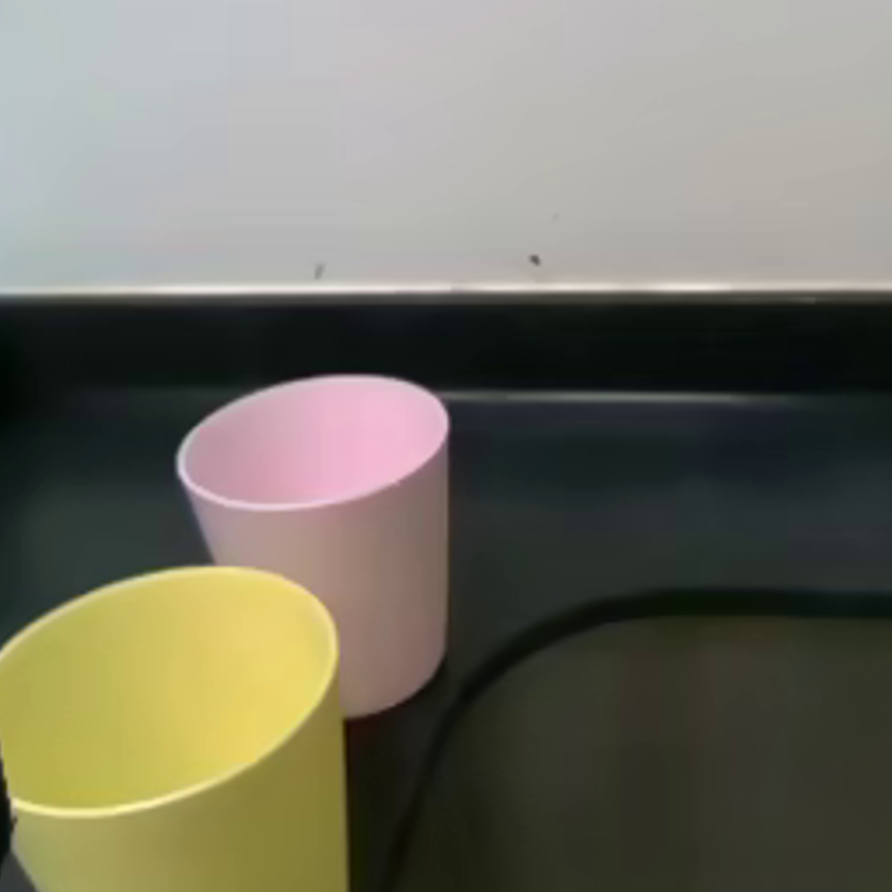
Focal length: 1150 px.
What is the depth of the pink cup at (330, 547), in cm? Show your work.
Real span ≈ 6.6 cm
Endpoints: (208, 547), (449, 547)
Span in pixels = 449 - 208 = 241 px
Depth = focal length * real span / span in pixels = 1150 * 6.6 / 241 = 31.5 cm
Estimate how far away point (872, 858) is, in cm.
28.3
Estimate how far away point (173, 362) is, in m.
0.52
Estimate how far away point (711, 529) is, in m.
0.40
